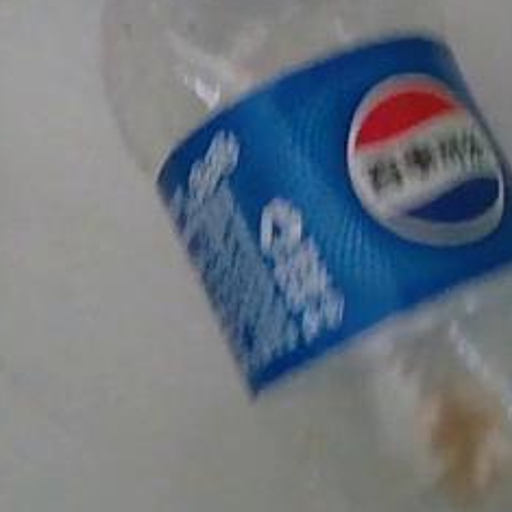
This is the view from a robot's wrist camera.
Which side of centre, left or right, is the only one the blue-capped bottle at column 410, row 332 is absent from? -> Left.
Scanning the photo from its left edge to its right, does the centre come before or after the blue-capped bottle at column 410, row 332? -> Before.
